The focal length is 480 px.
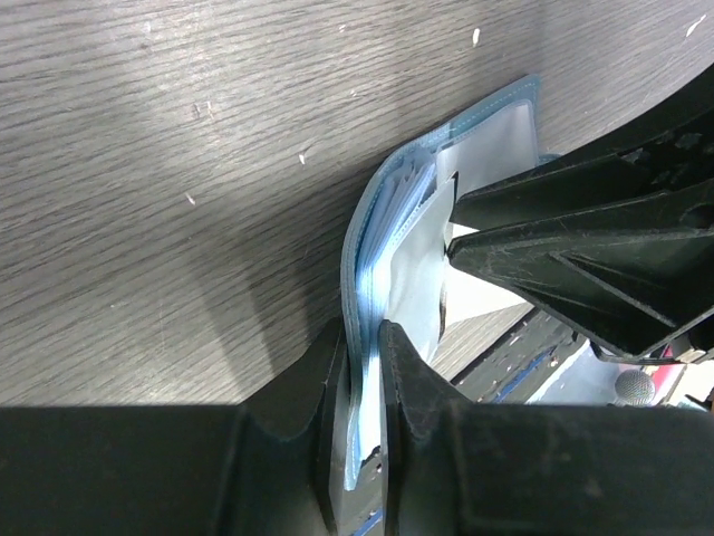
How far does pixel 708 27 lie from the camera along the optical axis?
322mm

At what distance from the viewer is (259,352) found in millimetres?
164

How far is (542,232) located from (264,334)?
99mm

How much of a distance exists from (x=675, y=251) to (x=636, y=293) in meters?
0.019

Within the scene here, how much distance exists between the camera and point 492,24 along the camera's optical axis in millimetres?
171

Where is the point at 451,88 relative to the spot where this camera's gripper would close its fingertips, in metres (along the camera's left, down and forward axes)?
(-0.033, -0.083, 0.022)

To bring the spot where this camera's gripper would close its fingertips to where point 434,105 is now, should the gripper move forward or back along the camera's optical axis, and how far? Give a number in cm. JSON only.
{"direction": "forward", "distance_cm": 2.0}

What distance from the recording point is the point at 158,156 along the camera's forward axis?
113 millimetres

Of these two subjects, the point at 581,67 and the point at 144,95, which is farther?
the point at 581,67

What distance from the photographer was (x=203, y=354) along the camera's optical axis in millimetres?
148

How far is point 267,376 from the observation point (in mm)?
173

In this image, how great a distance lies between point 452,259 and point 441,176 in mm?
32

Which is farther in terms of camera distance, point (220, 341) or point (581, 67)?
point (581, 67)

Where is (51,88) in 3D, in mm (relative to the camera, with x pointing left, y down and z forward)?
(59, -34, 94)

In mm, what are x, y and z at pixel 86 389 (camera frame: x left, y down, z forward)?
(71, 32, 127)

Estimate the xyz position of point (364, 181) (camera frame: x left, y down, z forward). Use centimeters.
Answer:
(-0.3, -2.9, 16.3)

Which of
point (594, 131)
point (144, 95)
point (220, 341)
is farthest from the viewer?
point (594, 131)

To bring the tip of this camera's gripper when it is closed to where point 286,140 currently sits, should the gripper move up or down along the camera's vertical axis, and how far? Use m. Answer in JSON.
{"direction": "up", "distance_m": 0.054}

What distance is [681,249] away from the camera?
154 millimetres

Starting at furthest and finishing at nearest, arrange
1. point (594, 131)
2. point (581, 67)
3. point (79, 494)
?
point (594, 131) → point (581, 67) → point (79, 494)

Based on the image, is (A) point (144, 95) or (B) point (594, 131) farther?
(B) point (594, 131)

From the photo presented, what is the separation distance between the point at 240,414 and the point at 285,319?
127 mm

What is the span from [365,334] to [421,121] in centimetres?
8.0

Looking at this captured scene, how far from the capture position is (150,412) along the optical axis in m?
0.034

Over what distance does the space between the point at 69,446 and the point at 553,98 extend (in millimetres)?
238

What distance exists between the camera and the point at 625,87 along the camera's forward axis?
0.272 m

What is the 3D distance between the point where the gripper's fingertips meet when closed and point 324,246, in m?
0.032
